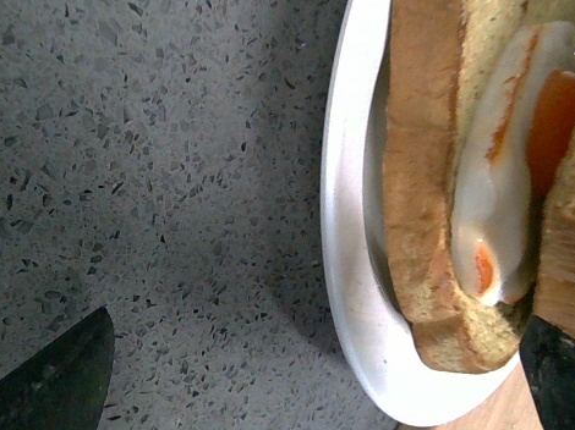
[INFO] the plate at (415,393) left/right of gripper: Right
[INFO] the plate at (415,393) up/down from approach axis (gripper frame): Down 5.5 cm
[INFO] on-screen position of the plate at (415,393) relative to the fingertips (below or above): Below
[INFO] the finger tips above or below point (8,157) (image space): Below
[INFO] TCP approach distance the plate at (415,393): 3.3 cm
